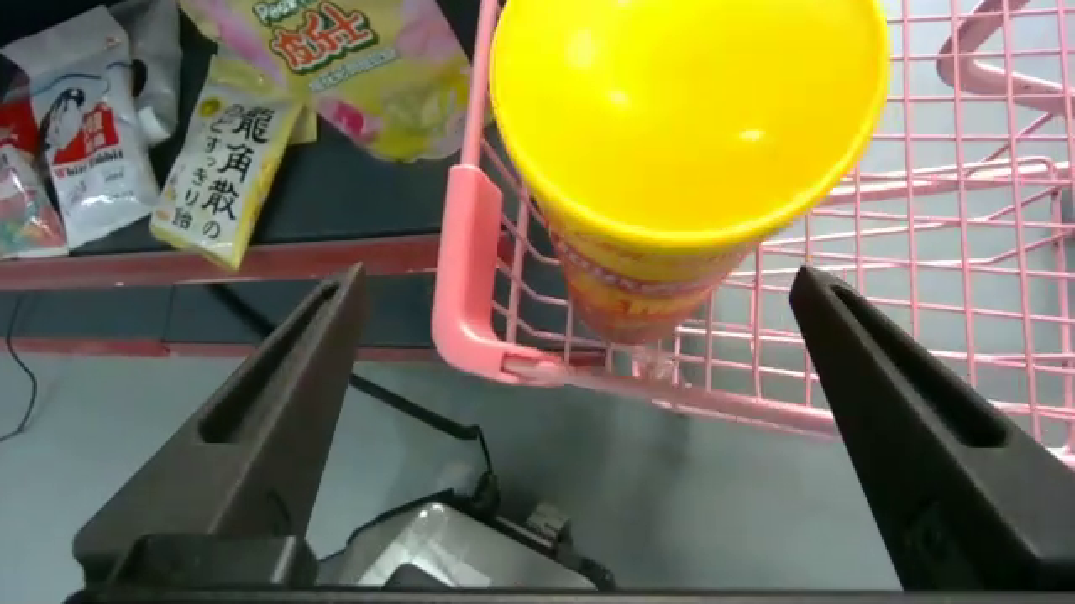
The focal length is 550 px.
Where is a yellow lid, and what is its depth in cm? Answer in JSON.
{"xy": [689, 108], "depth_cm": 8.9}
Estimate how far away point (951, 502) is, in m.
0.07
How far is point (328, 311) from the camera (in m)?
0.10
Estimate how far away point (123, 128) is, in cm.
54.6
